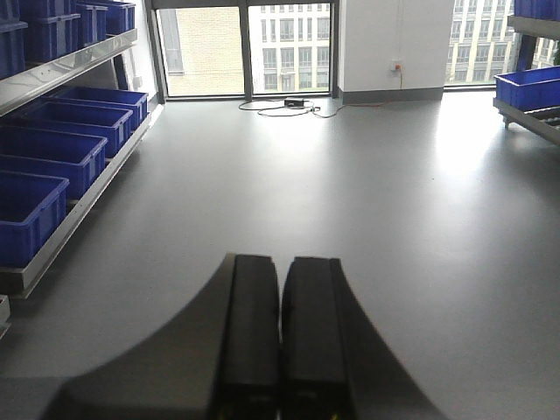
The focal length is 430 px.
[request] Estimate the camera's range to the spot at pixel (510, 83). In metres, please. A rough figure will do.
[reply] It's 2.75 metres away.
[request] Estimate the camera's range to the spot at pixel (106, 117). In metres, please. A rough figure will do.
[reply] It's 2.45 metres away.
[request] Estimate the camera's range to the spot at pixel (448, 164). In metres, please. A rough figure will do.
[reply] It's 2.52 metres away.
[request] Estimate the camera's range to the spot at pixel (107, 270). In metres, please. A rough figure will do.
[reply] It's 1.67 metres away.
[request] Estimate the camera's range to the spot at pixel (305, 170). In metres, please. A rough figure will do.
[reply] It's 2.53 metres away.
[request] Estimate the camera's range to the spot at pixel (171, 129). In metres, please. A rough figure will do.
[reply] It's 3.40 metres away.
